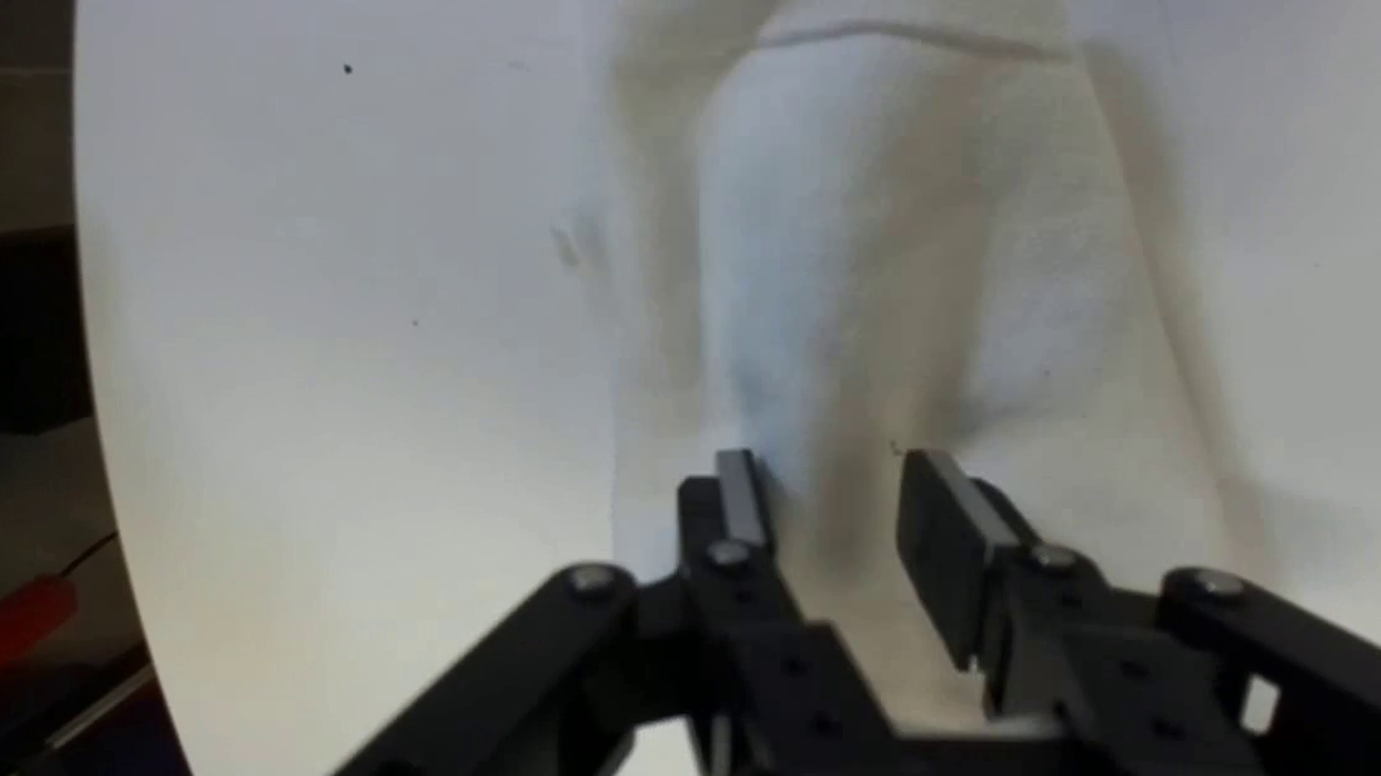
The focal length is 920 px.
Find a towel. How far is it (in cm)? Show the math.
Pixel: (846, 233)
Edge pixels: (612, 370), (1148, 276)
Size in pixels = √((1148 - 612)² + (370 - 276)²) = 544 px
True size ≈ 11.3 cm
Depth = focal length × true size / size in pixels = 920 × 11.3 / 544 = 19.1 cm
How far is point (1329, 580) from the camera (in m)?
0.203
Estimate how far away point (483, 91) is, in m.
0.214
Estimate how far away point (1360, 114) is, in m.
0.177
